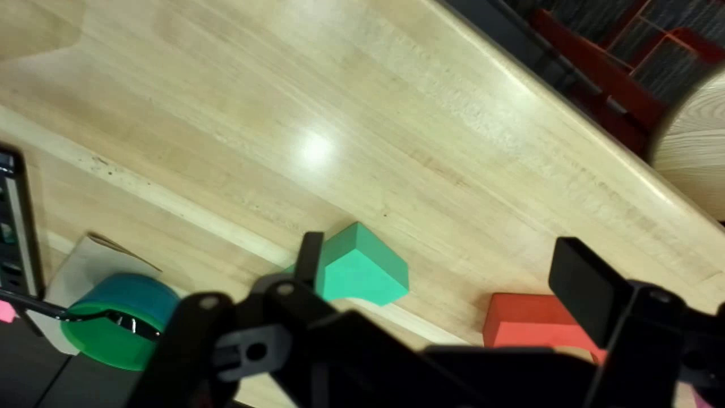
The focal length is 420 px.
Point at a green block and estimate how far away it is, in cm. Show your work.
Position in the image: (365, 278)
Edge pixels: (360, 298), (367, 227)
Size in pixels = sqrt((367 - 360)**2 + (298 - 227)**2) = 71 px
Physical size ~ 6.7 cm
Distance = focal length * physical size / size in pixels = 420 * 6.7 / 71 = 39.6 cm
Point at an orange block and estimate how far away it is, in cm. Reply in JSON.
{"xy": [530, 328], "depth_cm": 40.2}
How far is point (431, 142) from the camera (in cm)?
32.9
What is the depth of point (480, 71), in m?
0.293
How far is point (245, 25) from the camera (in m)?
0.285
